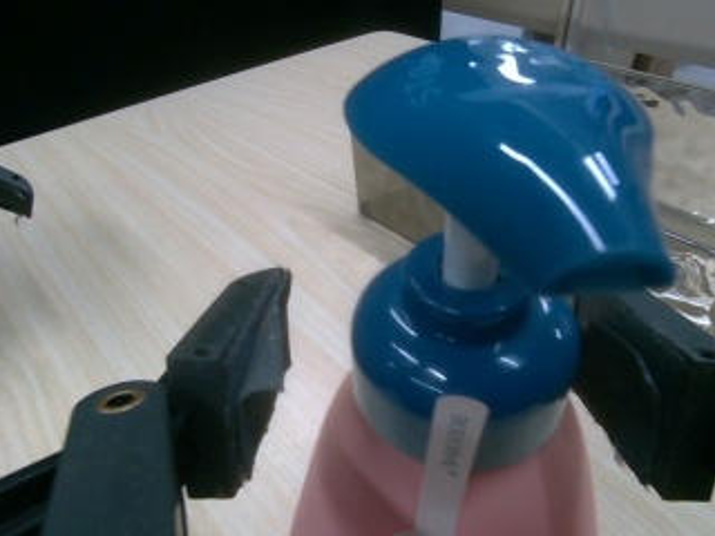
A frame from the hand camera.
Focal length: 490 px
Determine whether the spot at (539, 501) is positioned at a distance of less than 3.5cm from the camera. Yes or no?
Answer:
no
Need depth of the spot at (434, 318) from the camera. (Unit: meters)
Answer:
Roughly 0.069m.
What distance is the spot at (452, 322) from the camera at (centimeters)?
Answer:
It's 6.8cm away.
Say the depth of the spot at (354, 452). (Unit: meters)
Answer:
I'd say 0.087m.
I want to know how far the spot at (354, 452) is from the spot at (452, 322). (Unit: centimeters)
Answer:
3.4cm or so.
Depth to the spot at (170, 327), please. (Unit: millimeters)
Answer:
That's 262mm.
